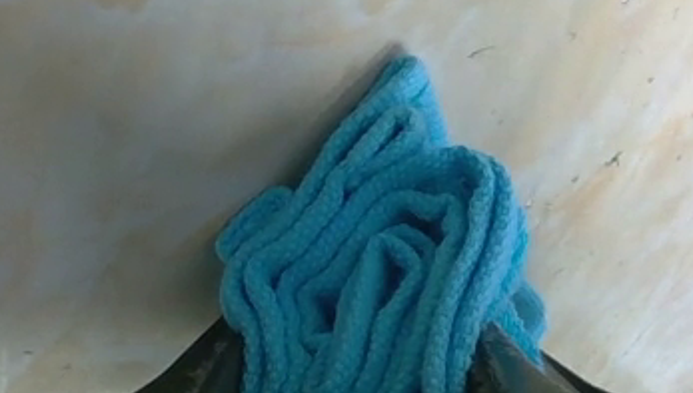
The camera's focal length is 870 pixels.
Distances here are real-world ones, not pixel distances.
the spot at (256,136) / the spot at (216,262) distance ... 0.02 m
farther from viewpoint the spot at (282,152) vs the spot at (452,96) ... the spot at (452,96)
more distant: the spot at (68,22) or the spot at (216,262) ... the spot at (216,262)
distance between the spot at (452,96) and the turquoise towel located at (370,314) ... 0.04 m
less depth (the turquoise towel located at (370,314) vs the spot at (574,326)) ... the turquoise towel located at (370,314)
the spot at (274,176) camera distance ... 0.13 m
the spot at (68,22) distance from the spot at (282,152) ... 0.04 m
